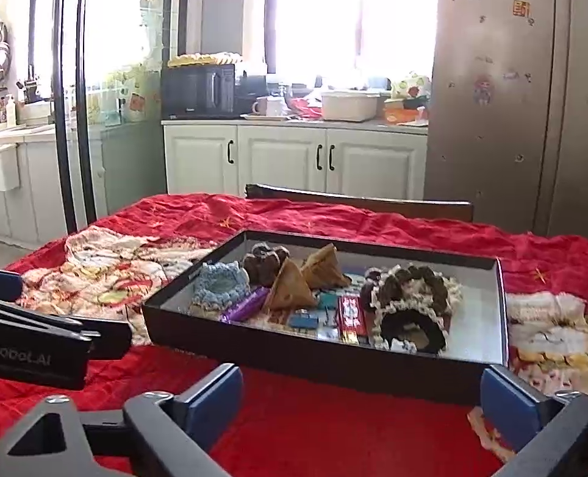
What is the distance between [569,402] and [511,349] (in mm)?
336

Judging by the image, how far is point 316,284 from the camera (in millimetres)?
489

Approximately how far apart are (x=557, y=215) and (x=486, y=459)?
1.33m

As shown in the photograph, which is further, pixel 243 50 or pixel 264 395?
pixel 243 50

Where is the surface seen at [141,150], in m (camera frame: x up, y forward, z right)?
(0.473, 2.340, -0.831)

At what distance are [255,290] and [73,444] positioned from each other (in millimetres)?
409

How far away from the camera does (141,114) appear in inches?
89.57

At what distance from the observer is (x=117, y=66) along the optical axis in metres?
2.04

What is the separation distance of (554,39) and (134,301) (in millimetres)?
1397

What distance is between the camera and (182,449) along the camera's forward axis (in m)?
0.07

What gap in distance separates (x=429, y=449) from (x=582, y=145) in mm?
1353

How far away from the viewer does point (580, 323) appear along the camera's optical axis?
405 mm

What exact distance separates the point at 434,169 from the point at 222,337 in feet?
4.13

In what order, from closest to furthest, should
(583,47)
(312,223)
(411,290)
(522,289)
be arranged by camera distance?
(411,290) < (522,289) < (312,223) < (583,47)

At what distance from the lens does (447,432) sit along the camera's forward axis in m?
0.29

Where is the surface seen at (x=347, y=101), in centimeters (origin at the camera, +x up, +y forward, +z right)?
(61.6, 196.7, 22.7)

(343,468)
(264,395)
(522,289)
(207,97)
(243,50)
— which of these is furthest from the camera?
(243,50)

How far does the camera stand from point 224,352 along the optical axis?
15.00 inches

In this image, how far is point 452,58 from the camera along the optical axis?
1.33 metres

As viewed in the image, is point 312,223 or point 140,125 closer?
point 312,223

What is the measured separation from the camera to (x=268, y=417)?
317 millimetres

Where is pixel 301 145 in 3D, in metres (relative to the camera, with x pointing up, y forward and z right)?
(0.415, 2.014, 0.029)

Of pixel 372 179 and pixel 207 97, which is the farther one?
pixel 207 97
